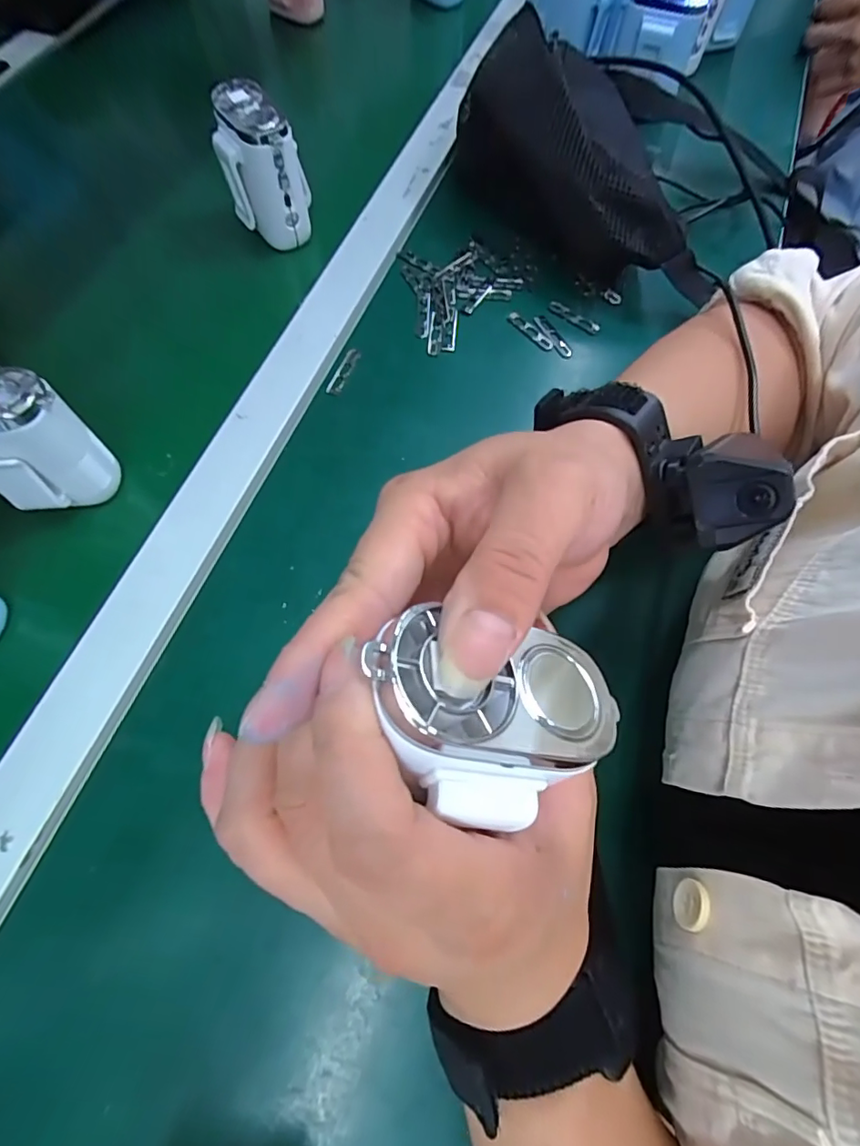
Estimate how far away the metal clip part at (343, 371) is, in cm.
36.9
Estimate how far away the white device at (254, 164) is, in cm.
38.9
